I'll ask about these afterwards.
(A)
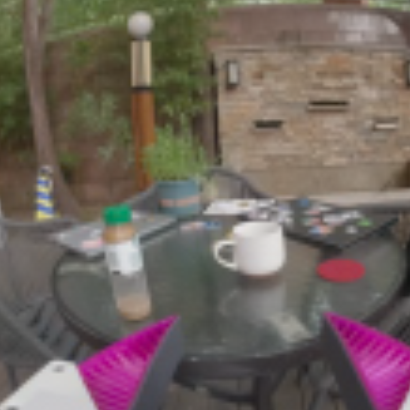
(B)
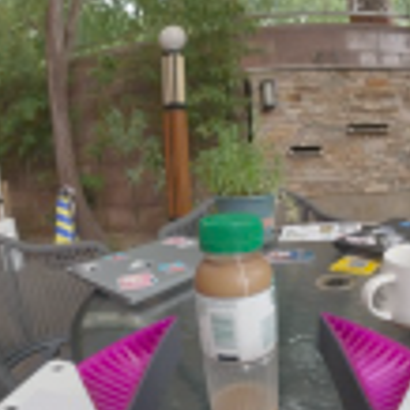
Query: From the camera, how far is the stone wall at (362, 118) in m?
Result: 3.32 m
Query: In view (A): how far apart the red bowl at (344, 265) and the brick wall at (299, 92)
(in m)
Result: 3.48 m
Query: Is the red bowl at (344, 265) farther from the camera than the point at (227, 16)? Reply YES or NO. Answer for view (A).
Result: NO
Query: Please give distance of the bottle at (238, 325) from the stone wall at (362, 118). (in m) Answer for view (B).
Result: 3.74 m
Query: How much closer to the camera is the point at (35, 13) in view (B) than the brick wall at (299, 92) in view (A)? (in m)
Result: 0.81 m
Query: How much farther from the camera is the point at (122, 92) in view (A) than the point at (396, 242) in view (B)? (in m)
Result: 2.84 m
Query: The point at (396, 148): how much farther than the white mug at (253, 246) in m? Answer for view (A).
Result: 3.02 m
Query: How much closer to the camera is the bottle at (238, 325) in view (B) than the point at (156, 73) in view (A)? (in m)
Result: 2.96 m
